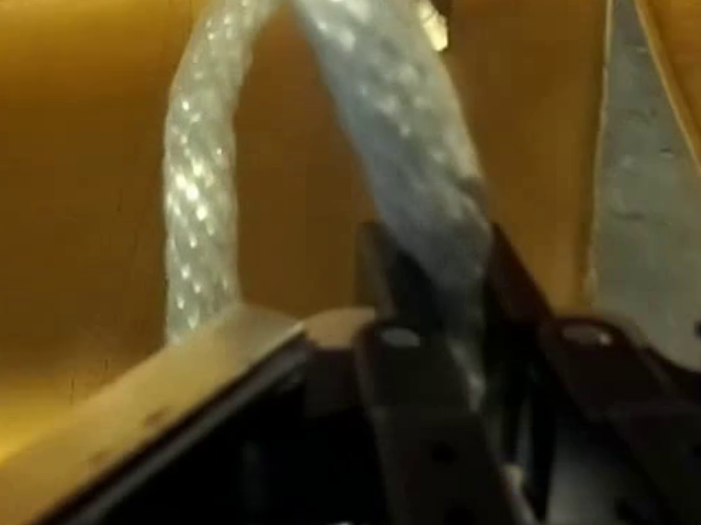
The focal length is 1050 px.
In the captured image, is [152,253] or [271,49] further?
[271,49]

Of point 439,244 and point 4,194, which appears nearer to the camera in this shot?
point 439,244

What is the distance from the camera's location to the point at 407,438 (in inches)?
4.03

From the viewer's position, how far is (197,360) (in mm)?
121

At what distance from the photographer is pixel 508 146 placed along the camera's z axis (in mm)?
399

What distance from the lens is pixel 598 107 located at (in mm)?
403

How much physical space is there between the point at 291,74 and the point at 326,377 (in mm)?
357

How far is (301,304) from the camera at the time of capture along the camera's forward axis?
0.383 meters

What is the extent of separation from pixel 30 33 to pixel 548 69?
0.270 m

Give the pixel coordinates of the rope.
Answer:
(346,16)

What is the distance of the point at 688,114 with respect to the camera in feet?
1.424

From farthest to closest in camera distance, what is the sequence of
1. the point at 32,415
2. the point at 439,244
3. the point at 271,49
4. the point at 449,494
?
the point at 271,49 → the point at 32,415 → the point at 439,244 → the point at 449,494

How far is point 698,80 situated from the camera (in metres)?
0.436

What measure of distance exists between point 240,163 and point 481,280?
303mm

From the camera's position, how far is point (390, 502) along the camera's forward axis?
0.093m

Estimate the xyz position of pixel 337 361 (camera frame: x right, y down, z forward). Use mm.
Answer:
(-2, 12, 128)

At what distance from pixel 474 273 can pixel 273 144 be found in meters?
0.303

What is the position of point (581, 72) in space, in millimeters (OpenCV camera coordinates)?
(89, -74, 412)
